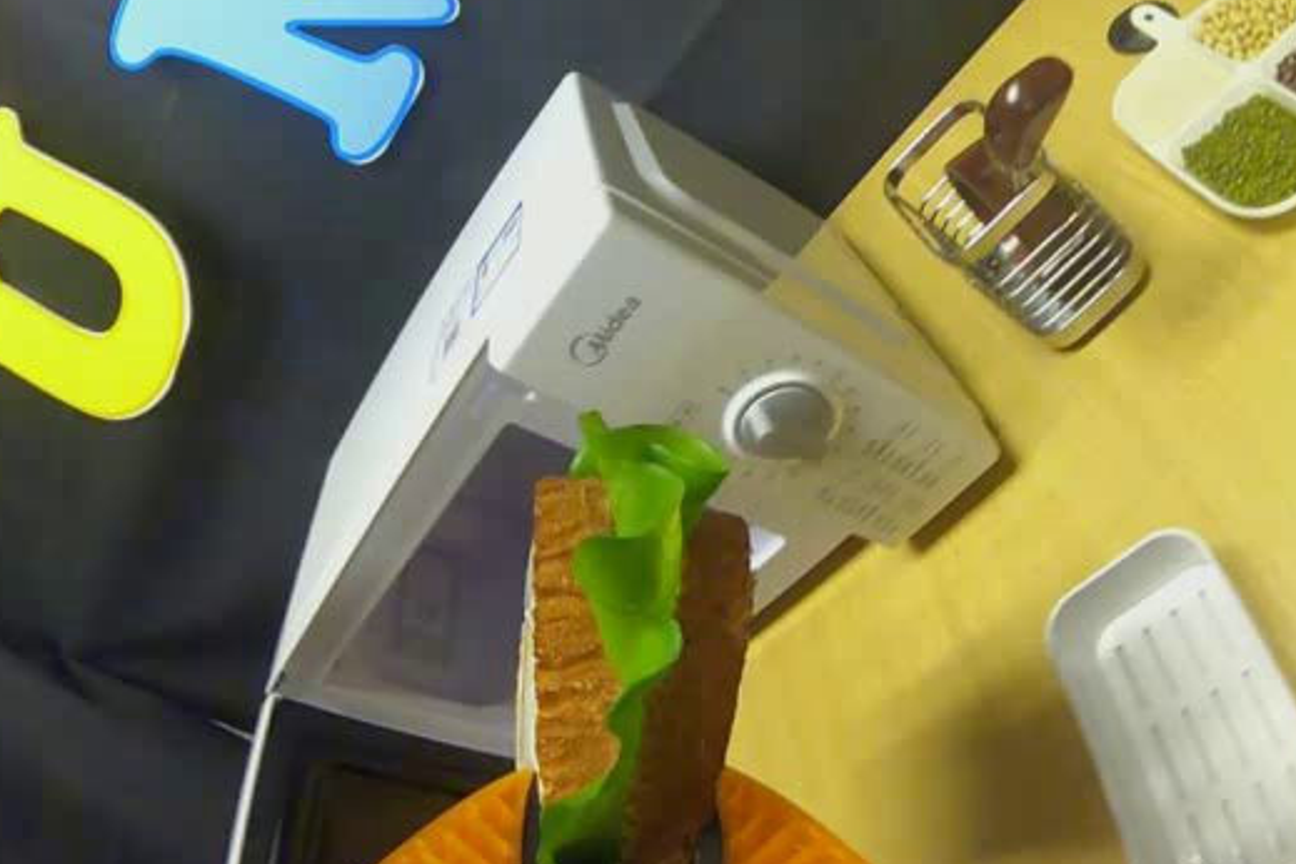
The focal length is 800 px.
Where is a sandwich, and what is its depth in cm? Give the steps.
Pixel: (640, 585)
Edge pixels: (518, 689), (732, 709)
Size in the image = √((732 - 518)² + (709 - 689)²) = 215 px
True size ≈ 3.5 cm
Depth = focal length × true size / size in the image = 800 × 3.5 / 215 = 13.0 cm
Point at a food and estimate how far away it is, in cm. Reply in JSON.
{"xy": [1252, 153], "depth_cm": 26.0}
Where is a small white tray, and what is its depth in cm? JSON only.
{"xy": [1217, 777], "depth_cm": 19.4}
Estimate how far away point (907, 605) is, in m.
0.383
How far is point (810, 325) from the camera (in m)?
0.293
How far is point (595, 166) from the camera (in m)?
0.299
